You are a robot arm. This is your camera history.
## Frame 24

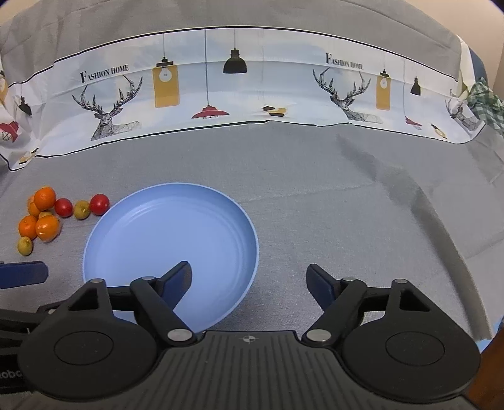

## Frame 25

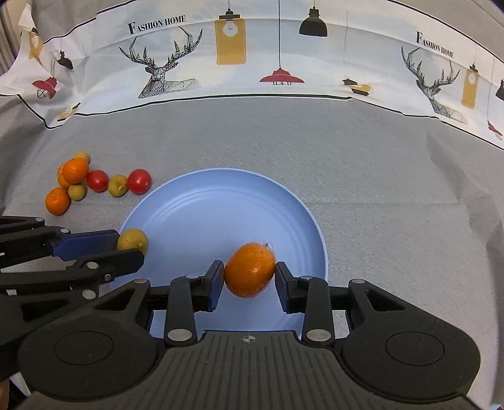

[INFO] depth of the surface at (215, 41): 39 cm
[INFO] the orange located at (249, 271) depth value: 14 cm
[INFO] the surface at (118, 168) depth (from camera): 30 cm
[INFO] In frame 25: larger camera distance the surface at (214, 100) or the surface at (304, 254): the surface at (214, 100)
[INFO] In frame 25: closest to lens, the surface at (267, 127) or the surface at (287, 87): the surface at (267, 127)
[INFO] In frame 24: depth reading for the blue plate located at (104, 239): 25 cm
